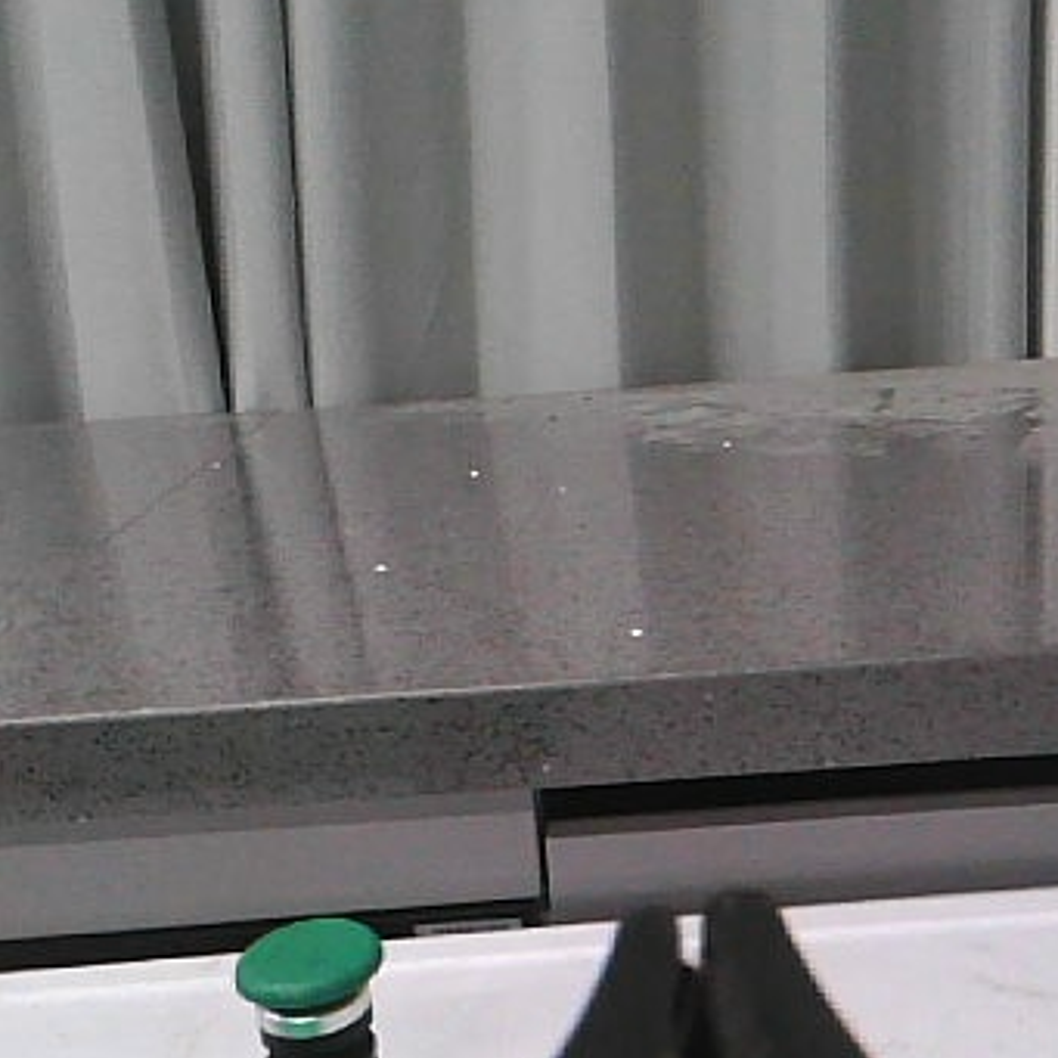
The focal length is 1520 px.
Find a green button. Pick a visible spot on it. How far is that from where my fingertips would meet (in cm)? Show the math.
Where the fingertips would meet: pixel (721, 1019), depth ≈ 11.7 cm
Green button: pixel (308, 963), depth ≈ 40.1 cm
Ahead = object depth − fingertip depth = 40.1 − 11.7 = 28.4 cm
Right of the fingertips ≈ -10.1 cm
Down from the fingertips ≈ 6.3 cm
Straight-line distance = √(ahead² + right² + down²) = √(28.4² + (-10.1)² + 6.3²) = 30.8 cm
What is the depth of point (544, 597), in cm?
62.7
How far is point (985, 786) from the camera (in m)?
0.566
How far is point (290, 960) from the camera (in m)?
0.404
